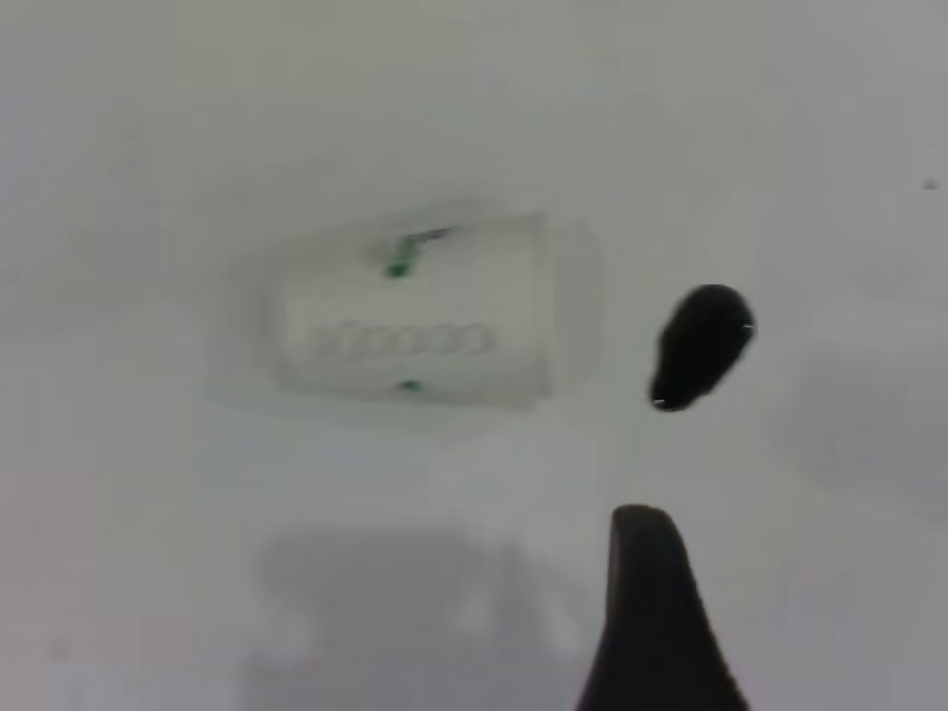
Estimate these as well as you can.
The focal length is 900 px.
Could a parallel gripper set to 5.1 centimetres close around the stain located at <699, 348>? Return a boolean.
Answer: true
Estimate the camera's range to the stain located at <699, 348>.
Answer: Roughly 46.0 centimetres from the viewpoint.
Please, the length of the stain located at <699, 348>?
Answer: Roughly 7.5 centimetres at its longest.
